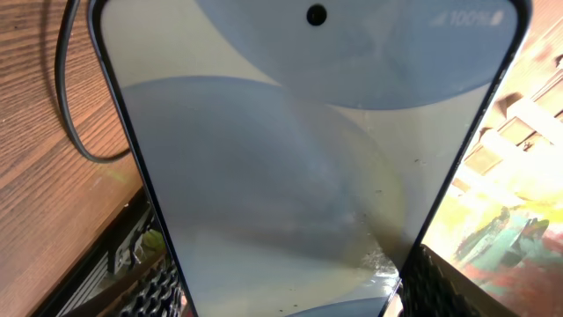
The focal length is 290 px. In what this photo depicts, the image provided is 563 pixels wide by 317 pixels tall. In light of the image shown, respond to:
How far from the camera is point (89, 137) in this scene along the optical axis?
234 millimetres

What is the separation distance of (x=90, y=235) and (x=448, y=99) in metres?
0.377

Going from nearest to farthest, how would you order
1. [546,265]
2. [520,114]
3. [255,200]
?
[255,200] → [520,114] → [546,265]

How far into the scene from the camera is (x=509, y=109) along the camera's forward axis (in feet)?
2.622

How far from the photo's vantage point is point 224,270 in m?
0.093

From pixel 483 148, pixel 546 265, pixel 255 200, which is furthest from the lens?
pixel 546 265

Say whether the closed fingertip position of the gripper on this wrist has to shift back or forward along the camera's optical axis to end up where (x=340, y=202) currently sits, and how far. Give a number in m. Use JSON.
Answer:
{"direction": "back", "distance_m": 0.018}

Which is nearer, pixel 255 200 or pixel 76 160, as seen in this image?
pixel 255 200

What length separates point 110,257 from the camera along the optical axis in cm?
35.3

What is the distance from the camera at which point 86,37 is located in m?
0.179

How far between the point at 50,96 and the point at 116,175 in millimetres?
161

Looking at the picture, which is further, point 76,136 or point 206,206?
point 76,136

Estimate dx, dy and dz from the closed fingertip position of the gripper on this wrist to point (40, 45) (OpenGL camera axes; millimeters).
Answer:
(-128, 94, -55)

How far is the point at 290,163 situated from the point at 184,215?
34 millimetres

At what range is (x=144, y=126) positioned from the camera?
64mm

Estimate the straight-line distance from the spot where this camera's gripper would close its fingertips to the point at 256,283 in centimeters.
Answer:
1.2

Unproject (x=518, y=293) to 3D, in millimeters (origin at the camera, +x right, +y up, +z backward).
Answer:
(1082, -617, -1297)

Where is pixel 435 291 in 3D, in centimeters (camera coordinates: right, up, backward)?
(4.2, -3.7, -7.9)

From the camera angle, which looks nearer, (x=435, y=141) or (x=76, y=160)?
(x=435, y=141)

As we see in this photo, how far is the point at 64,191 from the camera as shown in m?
0.234

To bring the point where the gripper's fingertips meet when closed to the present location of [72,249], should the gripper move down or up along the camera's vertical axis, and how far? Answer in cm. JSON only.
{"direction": "down", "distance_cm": 6.1}

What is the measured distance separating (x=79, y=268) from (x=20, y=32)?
279mm

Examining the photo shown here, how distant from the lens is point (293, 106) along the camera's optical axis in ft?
0.203

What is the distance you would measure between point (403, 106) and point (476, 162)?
1053 mm

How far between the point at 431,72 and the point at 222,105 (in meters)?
0.044

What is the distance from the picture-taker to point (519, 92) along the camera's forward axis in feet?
2.522

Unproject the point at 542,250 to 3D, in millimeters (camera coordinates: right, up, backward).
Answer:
(1011, -356, -1101)
